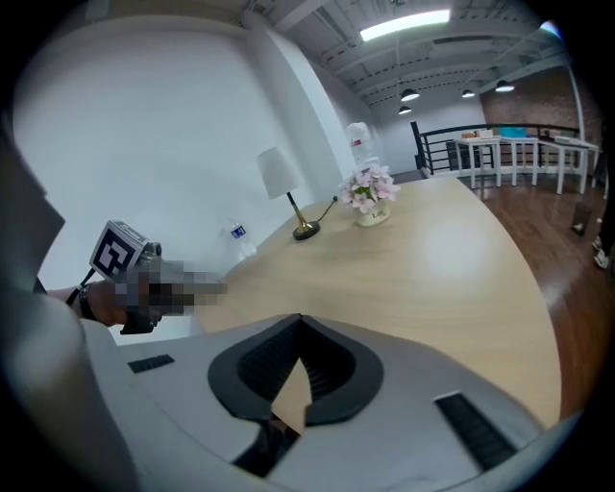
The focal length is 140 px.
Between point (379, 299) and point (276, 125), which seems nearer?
point (379, 299)

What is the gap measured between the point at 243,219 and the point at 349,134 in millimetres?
1674

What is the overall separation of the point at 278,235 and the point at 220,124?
756mm

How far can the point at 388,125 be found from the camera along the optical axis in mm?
3865

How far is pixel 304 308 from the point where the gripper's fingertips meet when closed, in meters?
0.208

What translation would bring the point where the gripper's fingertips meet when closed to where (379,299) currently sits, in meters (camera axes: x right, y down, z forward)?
(0.139, 0.046, 0.129)

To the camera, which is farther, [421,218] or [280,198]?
[280,198]

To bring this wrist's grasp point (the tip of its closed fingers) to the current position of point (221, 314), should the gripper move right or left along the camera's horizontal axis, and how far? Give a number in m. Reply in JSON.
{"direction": "left", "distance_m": 0.262}

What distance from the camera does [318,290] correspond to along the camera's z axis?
324 millimetres

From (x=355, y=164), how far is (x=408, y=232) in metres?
1.427

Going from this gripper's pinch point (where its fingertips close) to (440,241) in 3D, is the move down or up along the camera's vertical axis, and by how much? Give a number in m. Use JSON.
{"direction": "up", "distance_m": 0.060}

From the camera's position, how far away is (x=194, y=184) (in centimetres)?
55.4

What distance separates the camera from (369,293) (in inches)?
10.08

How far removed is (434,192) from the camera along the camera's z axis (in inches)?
17.24

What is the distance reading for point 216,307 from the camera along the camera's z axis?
447 mm

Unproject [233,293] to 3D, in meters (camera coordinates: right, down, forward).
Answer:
(-0.258, 0.176, 0.475)

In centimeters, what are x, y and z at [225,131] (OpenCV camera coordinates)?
(-47.0, -66.3, 65.2)

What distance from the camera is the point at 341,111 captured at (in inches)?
120.43

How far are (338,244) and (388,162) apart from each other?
19.264ft

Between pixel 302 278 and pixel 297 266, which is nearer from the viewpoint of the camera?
pixel 302 278

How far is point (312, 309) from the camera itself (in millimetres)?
285

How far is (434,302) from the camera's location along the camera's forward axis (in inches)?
6.91

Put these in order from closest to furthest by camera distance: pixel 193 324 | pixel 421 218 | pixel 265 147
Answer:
pixel 421 218, pixel 193 324, pixel 265 147

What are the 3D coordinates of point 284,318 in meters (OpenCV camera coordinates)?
(-0.015, 0.052, 0.095)

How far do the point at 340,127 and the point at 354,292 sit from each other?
5.670 feet

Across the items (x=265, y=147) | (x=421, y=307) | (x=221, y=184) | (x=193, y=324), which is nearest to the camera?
(x=421, y=307)

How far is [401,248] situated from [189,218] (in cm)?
79.3
